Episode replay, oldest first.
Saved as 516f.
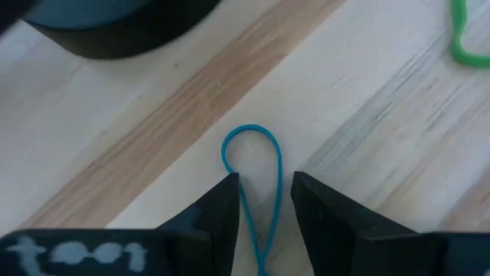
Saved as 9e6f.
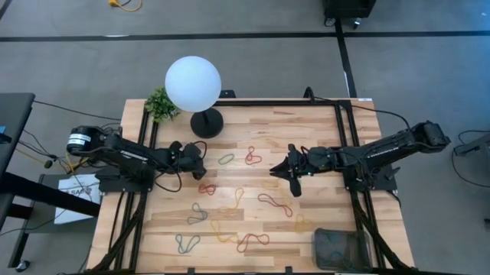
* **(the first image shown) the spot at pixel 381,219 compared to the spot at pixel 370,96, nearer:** The spot at pixel 381,219.
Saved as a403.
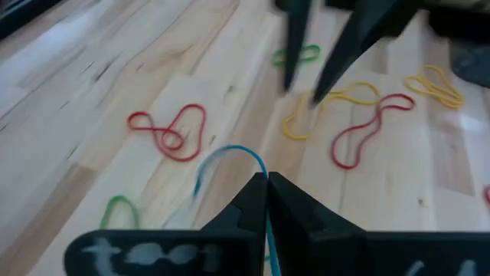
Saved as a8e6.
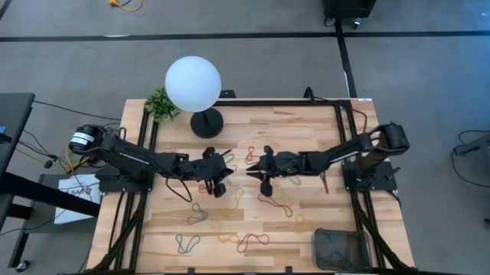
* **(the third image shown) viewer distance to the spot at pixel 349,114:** 29.5cm.
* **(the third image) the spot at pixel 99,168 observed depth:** 23.2cm.
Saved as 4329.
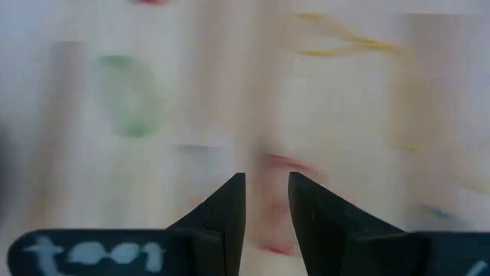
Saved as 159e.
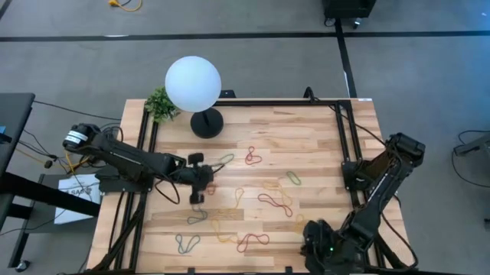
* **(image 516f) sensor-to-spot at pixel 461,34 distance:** 9.5cm.
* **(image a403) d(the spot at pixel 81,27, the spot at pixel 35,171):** 22.3cm.
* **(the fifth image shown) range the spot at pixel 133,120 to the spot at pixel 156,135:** 2.4cm.
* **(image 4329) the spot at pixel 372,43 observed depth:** 19.4cm.
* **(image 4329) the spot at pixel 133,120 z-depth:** 20.1cm.
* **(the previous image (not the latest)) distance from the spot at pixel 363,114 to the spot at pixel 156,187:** 16.8cm.
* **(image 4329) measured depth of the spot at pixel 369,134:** 18.6cm.
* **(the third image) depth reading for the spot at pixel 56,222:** 20.4cm.
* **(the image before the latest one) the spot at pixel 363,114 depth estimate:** 18.8cm.
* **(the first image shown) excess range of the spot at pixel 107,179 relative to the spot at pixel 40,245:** 8.3cm.
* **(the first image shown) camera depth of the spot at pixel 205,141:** 11.0cm.
